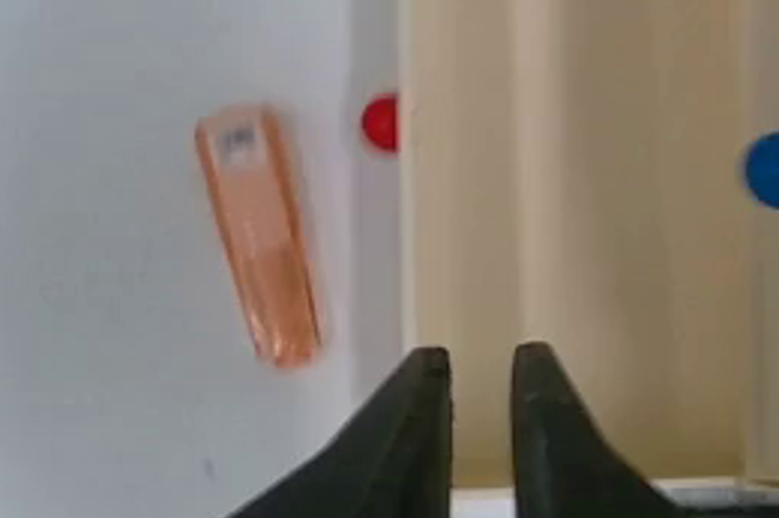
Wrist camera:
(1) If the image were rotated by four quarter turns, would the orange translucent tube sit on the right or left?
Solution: left
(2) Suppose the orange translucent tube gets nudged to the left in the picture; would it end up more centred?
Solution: no
